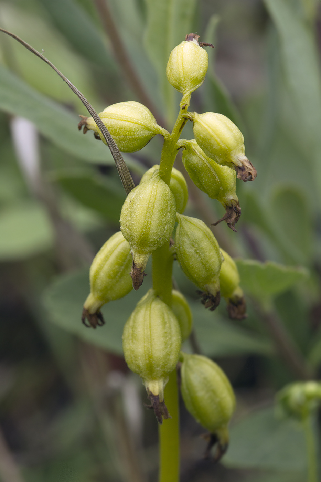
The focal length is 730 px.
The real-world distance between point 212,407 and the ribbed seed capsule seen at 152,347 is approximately 0.5 inches.
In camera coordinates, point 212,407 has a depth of 3.0 inches.
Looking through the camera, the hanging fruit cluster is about 2.7 inches away.
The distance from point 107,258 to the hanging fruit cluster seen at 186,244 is 0.3 inches.
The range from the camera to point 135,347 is 2.7 inches.
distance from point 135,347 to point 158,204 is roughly 0.5 inches
